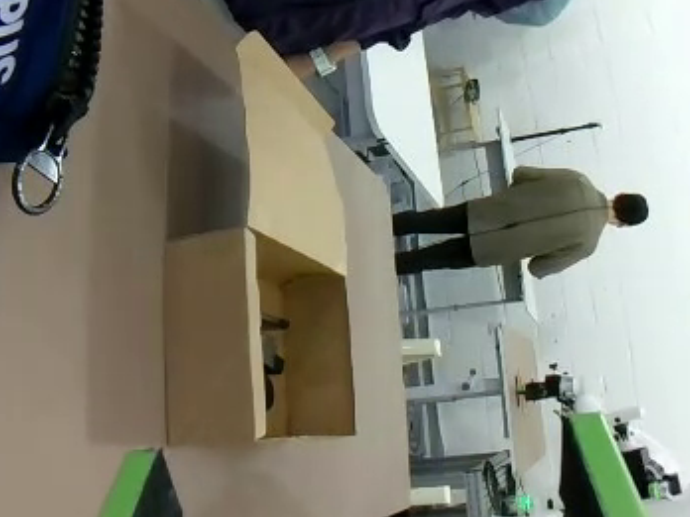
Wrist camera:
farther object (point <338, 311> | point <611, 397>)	Point <611, 397>.
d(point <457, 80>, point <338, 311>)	4.07 m.
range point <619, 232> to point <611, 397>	1.02 m.
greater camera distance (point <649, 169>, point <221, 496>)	Point <649, 169>.
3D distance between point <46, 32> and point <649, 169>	4.43 m.
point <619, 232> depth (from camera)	4.26 m.
